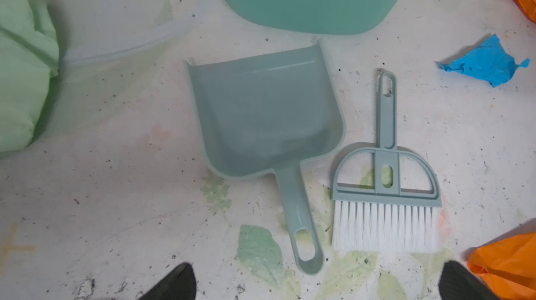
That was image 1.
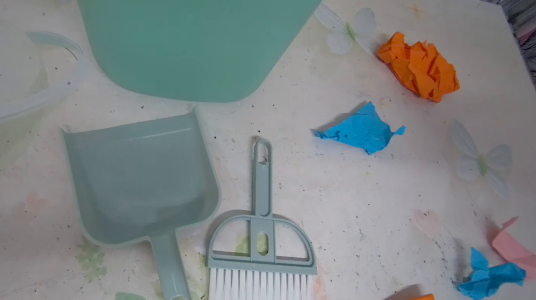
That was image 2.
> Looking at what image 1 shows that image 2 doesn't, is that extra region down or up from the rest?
down
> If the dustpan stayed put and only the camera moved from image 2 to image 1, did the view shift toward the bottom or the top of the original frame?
the bottom
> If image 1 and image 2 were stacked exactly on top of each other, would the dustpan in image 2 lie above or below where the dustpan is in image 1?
below
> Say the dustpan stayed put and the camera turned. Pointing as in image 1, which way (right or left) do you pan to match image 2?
right
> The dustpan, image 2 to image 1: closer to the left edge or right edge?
right edge
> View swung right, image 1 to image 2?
yes
